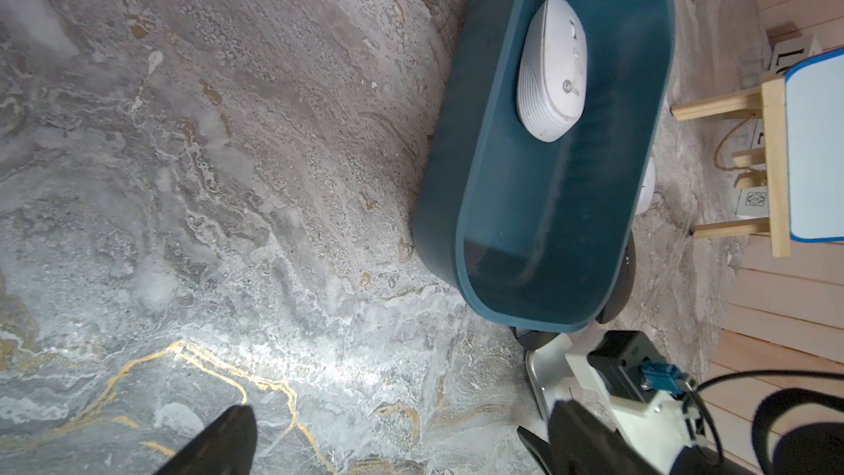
Still short of the teal storage box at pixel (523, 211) after the jaws advance 40 cm straight ahead? Return a boolean.

false

Still short of the white mouse at pixel (552, 66) after the jaws advance 7 cm straight ahead? Return a boolean.

true

what's the side-to-side gap from the fingers to the white mouse at pixel (552, 66)
In cm, please. A rough figure will do. Use a full sentence.

Laterally, the white mouse at pixel (552, 66) lies away from the gripper tips by 10 cm right.

I'm the arm. In my wrist camera, how far is the white mouse at pixel (552, 66) above or below where I'm pointing? In cm, please. A rough figure will do. Use a full sentence.

Viewed through the wrist-mounted camera, the white mouse at pixel (552, 66) is displaced vertically from the gripper's boresight by 8 cm up.

